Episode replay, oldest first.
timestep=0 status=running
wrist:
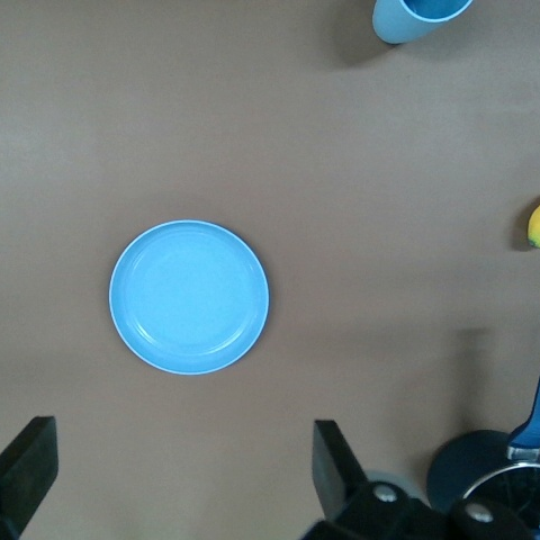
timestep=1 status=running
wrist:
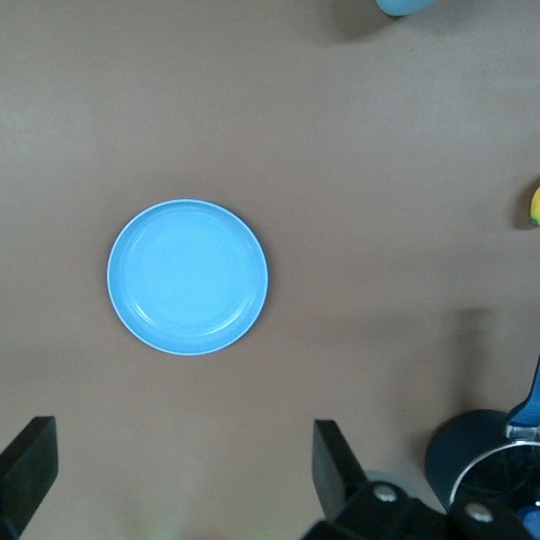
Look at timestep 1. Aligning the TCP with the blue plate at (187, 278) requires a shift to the left.
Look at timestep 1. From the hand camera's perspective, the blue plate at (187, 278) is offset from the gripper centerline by 0.5 cm up.
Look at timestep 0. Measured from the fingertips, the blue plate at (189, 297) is 40.0 cm away.
